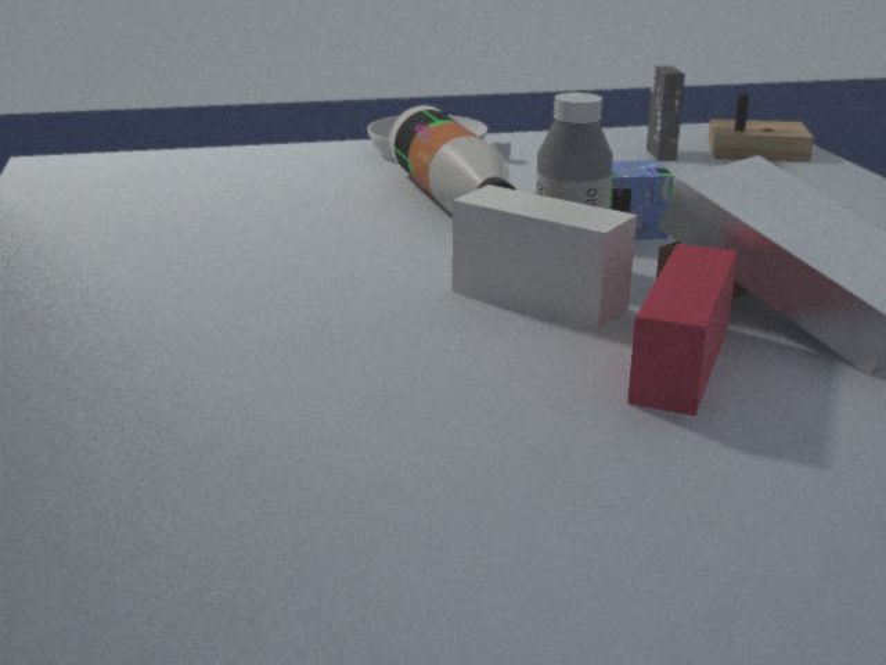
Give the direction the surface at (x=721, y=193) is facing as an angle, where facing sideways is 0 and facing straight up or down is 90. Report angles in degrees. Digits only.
73
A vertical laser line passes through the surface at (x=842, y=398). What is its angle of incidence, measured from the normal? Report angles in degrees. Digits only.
0
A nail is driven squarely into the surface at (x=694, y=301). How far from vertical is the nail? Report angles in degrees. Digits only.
0
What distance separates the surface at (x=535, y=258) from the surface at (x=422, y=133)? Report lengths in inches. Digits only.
10
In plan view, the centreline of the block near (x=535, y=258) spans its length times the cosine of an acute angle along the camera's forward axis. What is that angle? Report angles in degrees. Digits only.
55
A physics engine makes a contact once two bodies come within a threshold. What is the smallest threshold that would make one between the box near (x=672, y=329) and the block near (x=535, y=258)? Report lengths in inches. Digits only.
1
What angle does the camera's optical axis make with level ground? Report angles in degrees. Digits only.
24
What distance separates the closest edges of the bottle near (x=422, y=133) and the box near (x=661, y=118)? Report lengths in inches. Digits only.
8
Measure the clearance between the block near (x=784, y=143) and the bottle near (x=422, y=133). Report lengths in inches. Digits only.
10
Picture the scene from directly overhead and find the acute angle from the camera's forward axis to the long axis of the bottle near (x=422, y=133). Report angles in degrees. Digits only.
19
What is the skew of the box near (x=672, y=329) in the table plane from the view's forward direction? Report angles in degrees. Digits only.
21
